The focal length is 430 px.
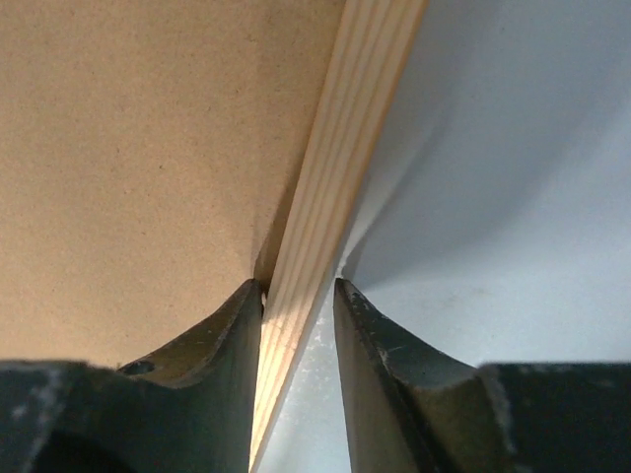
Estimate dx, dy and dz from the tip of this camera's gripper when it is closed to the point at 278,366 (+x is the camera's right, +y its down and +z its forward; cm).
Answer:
(-0.9, 3.7, 3.0)

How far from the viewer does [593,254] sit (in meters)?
0.12

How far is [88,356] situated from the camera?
9.08 inches

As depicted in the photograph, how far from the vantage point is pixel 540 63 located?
0.10 m

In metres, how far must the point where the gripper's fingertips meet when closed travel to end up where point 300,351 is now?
0.04

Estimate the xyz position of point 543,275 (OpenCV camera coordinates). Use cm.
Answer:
(6.6, 1.1, 12.6)

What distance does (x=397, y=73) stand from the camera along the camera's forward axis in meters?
0.11

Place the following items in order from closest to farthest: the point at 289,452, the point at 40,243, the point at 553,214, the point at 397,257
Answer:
the point at 553,214 < the point at 397,257 < the point at 40,243 < the point at 289,452

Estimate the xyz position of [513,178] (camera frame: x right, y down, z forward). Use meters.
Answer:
(0.052, -0.015, 0.113)

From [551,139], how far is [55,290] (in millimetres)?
218

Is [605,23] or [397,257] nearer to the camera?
[605,23]

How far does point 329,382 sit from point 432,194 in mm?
99

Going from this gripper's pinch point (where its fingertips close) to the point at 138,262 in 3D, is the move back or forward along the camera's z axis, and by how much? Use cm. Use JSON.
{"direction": "forward", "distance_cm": 2.2}

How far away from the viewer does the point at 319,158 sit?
0.12 meters

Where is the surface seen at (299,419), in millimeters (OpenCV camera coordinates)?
(-8, 89, 204)

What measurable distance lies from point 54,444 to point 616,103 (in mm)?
119

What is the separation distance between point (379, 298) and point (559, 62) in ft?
0.28

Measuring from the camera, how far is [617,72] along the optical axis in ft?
0.31

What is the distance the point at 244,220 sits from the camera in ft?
0.47

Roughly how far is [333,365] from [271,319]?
0.03 meters

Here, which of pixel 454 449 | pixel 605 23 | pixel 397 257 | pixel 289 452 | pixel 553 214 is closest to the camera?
pixel 454 449

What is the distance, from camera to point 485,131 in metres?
0.11

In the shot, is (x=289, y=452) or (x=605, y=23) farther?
(x=289, y=452)

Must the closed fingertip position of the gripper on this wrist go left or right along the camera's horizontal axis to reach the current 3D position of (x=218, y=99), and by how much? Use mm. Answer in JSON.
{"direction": "left", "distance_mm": 22}

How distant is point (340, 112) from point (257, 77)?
24 mm

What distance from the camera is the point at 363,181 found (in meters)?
0.12

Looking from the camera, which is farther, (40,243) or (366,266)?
(40,243)
